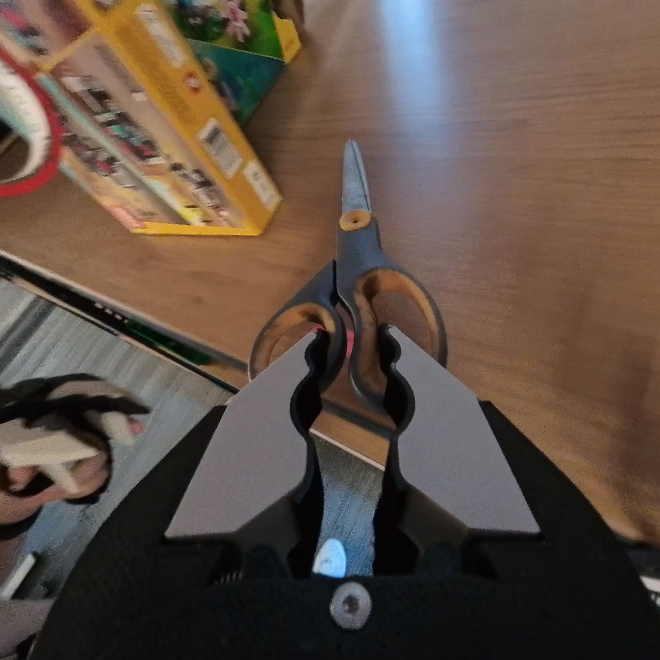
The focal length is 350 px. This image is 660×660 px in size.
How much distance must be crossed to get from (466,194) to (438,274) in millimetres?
68

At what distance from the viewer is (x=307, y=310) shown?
15.8 cm

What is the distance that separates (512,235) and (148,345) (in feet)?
4.198

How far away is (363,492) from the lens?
1.298 meters

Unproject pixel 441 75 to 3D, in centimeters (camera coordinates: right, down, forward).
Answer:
(10.1, -22.2, 32.7)

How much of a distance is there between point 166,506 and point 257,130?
441 millimetres

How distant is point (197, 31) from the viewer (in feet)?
1.258

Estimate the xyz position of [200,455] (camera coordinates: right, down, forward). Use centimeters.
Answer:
(-2.9, 2.9, 7.9)

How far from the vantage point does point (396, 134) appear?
311 millimetres

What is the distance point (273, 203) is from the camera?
0.322 meters

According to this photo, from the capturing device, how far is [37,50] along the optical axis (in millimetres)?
239

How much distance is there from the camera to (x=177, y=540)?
6.2 centimetres

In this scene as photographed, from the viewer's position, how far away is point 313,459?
0.249 ft

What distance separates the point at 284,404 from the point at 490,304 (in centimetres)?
14.6

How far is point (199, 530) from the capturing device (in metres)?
0.063

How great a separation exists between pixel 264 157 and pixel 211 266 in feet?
0.459

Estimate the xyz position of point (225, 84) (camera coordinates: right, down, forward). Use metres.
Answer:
(-0.109, -0.259, 0.414)

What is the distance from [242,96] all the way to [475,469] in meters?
0.482

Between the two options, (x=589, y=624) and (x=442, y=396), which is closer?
(x=589, y=624)
